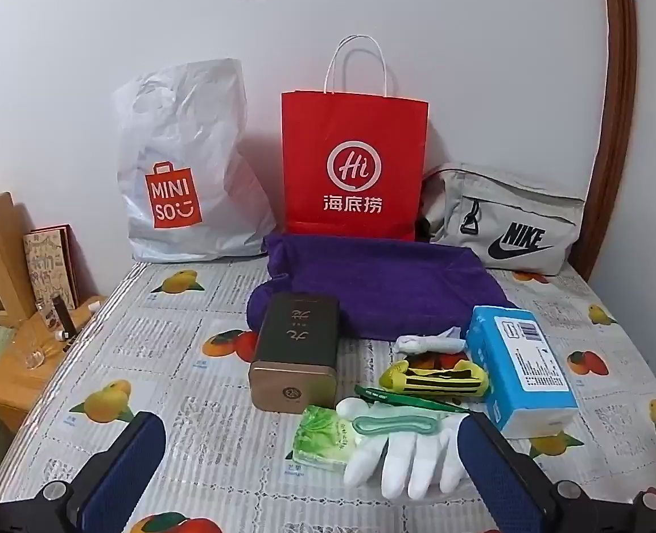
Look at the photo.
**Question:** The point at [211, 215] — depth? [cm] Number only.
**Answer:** 50.3

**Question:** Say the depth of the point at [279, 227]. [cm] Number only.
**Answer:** 65.3

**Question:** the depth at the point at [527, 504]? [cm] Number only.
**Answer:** 5.9

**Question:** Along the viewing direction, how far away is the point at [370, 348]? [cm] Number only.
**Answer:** 41.4

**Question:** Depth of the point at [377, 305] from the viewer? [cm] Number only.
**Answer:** 48.4

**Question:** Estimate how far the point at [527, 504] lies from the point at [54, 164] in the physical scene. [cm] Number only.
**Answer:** 94.0

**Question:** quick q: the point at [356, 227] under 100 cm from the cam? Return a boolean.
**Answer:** True

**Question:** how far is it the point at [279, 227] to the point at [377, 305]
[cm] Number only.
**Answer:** 26.5

